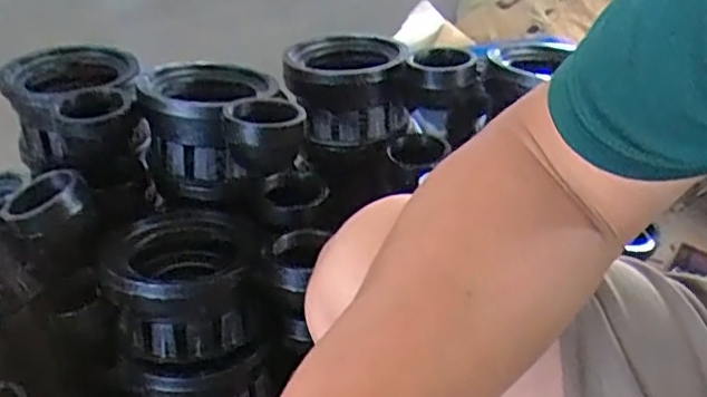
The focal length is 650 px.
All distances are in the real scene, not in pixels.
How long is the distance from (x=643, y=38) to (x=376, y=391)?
18.1 centimetres

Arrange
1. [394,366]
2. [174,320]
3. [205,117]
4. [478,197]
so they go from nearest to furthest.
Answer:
[394,366] → [478,197] → [174,320] → [205,117]

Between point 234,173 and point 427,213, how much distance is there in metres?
0.388

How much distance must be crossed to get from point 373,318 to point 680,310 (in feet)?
0.717

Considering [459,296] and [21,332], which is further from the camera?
[21,332]

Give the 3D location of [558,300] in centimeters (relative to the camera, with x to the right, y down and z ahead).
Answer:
(9.8, 4.9, 31.3)

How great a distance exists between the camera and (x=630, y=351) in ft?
1.188

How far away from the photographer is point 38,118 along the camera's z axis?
656mm

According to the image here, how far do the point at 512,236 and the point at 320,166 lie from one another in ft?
1.440

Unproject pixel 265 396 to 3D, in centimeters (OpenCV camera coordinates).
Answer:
(-8.7, 19.7, 64.7)

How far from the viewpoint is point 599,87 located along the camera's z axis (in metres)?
0.289

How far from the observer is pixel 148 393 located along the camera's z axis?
0.585 m

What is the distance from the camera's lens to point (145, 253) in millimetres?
636

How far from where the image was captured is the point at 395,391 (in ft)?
0.800

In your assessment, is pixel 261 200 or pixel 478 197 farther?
pixel 261 200

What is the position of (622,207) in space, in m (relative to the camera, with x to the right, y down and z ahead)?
(0.134, 0.005, 0.325)

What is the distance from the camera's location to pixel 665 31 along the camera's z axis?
262mm

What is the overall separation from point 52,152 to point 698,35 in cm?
63.1

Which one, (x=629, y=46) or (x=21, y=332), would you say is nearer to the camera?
(x=629, y=46)

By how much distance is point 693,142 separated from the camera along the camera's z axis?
27.9 cm

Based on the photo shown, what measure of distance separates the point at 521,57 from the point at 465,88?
110mm

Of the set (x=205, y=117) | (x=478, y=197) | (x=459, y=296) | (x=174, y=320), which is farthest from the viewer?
(x=205, y=117)

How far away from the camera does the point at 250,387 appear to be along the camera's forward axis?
2.040 feet
